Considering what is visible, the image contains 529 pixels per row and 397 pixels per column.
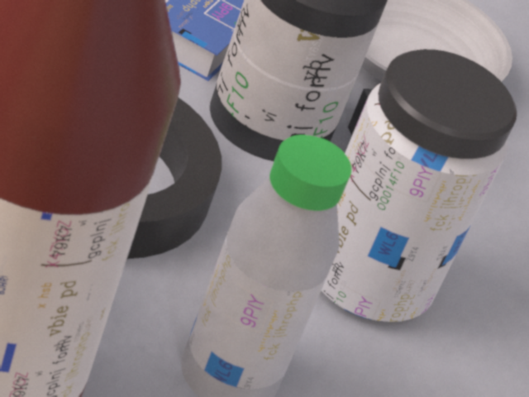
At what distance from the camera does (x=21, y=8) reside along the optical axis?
52.3cm

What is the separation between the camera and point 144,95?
537 millimetres

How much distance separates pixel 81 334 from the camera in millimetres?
605

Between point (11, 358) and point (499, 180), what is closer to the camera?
point (11, 358)

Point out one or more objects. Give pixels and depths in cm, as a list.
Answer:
- bottle [269, 274]: 66.3 cm

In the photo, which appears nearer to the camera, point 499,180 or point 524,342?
point 524,342

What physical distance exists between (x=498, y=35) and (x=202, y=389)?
1.105 ft

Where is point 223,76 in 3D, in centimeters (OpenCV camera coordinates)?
(-2.1, -6.2, 84.6)

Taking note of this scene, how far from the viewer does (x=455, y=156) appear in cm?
71.3

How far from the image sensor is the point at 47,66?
0.522m

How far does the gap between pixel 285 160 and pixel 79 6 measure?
15.3cm

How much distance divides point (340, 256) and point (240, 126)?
0.368 feet

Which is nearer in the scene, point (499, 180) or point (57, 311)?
point (57, 311)

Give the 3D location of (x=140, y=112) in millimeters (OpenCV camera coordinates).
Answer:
(-40, -28, 538)

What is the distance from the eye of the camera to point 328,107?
833 millimetres

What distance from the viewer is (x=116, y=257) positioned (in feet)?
1.928

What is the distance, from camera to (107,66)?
52.5cm

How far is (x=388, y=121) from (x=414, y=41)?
0.819 ft
